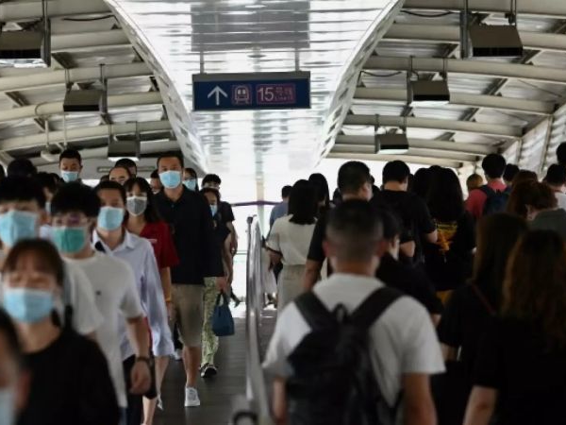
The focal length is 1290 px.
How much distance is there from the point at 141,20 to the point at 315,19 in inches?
79.4

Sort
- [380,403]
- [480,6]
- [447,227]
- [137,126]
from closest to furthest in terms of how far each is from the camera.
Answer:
[380,403] → [447,227] → [480,6] → [137,126]

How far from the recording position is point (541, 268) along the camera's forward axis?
14.6 feet

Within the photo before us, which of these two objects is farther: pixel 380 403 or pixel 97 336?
pixel 97 336

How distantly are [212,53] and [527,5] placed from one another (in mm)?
5756

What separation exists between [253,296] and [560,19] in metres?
16.8

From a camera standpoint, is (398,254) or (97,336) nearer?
(97,336)

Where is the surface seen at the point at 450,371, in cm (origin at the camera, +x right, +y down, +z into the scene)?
(66, 63, 516)

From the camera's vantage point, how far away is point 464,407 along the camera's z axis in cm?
541

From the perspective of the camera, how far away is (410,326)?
4.00m

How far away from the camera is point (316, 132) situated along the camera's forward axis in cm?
2592

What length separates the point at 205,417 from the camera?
8923 millimetres

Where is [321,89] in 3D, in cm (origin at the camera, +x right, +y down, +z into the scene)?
(60, -193, 2031)

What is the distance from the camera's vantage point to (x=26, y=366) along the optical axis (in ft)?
12.8

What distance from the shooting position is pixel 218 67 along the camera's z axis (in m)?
18.0

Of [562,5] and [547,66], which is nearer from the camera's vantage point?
[562,5]

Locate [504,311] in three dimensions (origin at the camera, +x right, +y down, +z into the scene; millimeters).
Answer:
(755, 337, 4443)

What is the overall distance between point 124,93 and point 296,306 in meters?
27.9

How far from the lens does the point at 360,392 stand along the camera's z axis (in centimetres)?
394

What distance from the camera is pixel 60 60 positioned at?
1027 inches

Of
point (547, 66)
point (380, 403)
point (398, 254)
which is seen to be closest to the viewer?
point (380, 403)

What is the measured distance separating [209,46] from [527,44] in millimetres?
8258

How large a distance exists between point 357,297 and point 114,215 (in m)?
2.91
